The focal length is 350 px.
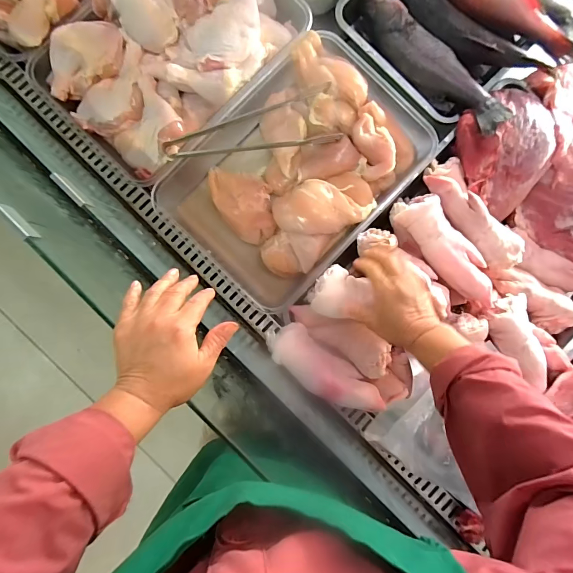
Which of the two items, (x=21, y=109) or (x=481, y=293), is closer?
(x=481, y=293)

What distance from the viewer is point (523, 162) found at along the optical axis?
1.807 feet

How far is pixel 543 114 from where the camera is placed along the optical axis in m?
0.549

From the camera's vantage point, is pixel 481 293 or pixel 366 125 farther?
pixel 366 125

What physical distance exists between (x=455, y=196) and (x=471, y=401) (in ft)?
1.054

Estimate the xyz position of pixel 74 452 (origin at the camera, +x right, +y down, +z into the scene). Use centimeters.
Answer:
(-15.7, 12.4, 27.1)

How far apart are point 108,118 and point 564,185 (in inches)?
29.83

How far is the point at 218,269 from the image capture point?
57.8 centimetres

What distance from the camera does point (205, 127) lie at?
57.9 cm

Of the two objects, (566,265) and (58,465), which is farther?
(566,265)

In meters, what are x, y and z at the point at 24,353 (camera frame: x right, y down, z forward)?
(-0.961, 0.249, 1.344)

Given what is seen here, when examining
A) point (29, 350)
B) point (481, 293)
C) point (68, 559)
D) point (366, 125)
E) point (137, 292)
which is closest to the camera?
point (68, 559)

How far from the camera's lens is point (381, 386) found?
1.770 feet

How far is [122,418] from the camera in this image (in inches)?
11.90

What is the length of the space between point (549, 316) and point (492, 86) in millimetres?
410

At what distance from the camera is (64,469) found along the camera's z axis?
0.853 feet

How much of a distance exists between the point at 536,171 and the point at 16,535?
0.750 m

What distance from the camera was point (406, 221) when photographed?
0.524m

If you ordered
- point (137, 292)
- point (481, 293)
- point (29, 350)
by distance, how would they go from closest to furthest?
point (137, 292), point (481, 293), point (29, 350)

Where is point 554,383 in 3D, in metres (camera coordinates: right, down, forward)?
(0.411, 0.148, 0.515)

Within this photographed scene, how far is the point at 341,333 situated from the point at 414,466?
0.246 m

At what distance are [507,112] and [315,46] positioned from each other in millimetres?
331

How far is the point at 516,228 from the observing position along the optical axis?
0.592 m
